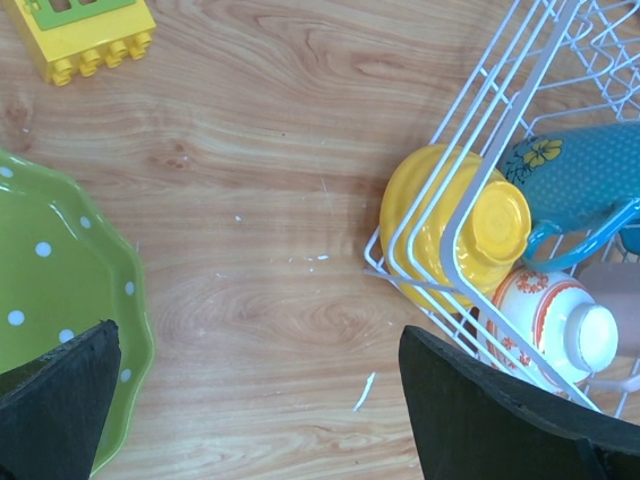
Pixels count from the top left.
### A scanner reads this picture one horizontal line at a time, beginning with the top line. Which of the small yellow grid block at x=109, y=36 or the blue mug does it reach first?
the small yellow grid block

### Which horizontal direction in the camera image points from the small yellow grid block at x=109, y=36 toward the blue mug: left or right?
right

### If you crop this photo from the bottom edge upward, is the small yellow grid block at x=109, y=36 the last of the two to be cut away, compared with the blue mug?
yes

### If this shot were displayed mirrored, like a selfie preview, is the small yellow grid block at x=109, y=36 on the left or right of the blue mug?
right

